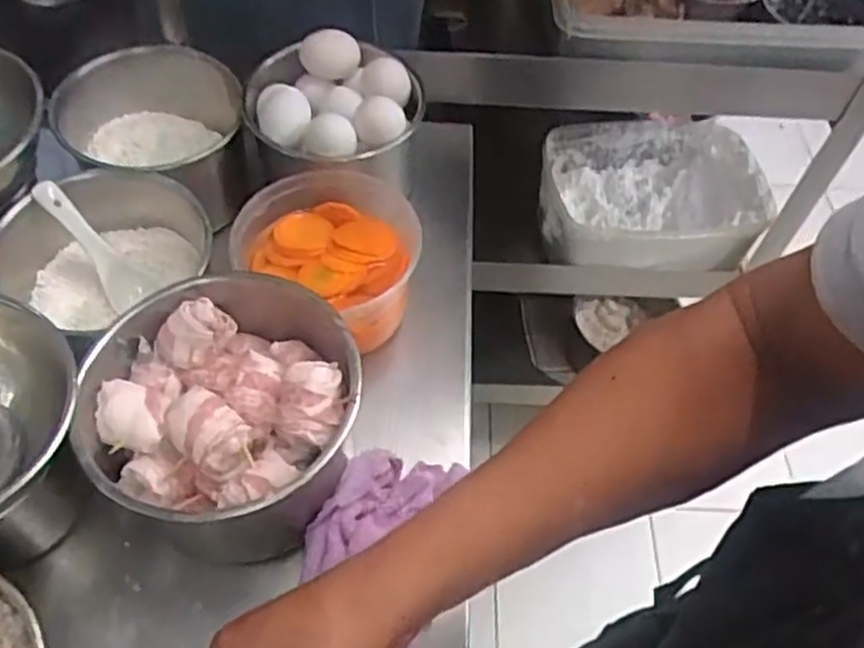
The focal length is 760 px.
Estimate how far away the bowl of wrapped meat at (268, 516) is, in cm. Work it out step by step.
Opposite edges: (72, 417), (357, 417)
True size ≈ 19.4 cm
Size in the image = 357 - 72 = 285 px
Distance = focal length × true size / size in the image = 760 × 19.4 / 285 = 51.7 cm
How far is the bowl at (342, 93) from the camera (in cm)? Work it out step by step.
Opposite edges: (255, 97), (410, 97)
True size ≈ 13.5 cm
Size in the image = 410 - 255 = 155 px
Distance = focal length × true size / size in the image = 760 × 13.5 / 155 = 66.2 cm
